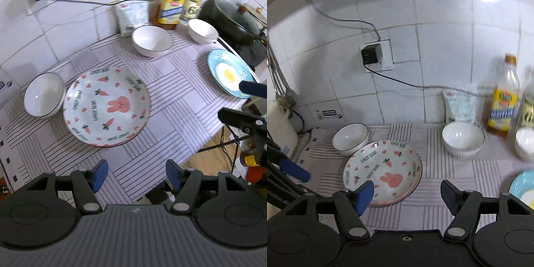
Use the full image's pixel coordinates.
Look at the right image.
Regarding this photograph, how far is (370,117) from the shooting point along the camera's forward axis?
58.5 cm

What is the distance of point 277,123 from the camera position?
46.9 centimetres

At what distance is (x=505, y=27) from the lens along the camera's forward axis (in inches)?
12.65

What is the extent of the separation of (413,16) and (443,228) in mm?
487

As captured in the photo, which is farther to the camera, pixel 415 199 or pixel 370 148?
pixel 370 148

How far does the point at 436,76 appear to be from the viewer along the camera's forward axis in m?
0.461

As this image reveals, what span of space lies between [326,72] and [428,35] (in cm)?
32.9

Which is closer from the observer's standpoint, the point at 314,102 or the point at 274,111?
the point at 274,111

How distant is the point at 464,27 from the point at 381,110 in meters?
0.365

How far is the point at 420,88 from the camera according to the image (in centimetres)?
49.3

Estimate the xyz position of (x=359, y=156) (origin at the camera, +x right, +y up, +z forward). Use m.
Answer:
(-0.110, -0.061, 0.447)

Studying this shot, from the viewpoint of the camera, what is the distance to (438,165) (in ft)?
1.369

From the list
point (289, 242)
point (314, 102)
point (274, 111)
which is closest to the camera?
point (289, 242)

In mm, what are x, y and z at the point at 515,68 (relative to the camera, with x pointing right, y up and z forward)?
(295, 174, 346)

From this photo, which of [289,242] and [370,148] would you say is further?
[370,148]

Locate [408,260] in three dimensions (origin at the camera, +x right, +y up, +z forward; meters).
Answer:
(0.002, -0.039, 0.042)

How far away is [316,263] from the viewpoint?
3.5 cm

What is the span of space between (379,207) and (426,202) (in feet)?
0.341

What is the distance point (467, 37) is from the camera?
370 mm

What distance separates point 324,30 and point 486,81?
1.624ft

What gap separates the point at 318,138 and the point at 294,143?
10.3cm

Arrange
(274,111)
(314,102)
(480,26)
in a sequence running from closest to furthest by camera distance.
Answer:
(480,26) < (274,111) < (314,102)

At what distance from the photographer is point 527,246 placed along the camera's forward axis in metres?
0.037
